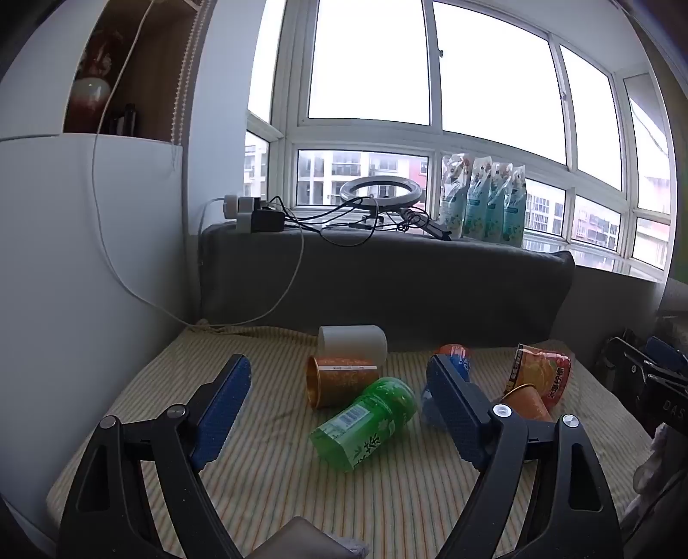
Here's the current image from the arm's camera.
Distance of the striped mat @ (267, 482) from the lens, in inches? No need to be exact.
8

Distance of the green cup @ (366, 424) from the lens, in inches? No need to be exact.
9

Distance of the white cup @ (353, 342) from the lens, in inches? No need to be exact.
15

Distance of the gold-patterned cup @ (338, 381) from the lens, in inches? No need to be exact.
12

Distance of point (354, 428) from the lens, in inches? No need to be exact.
9

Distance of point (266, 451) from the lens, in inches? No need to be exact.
10

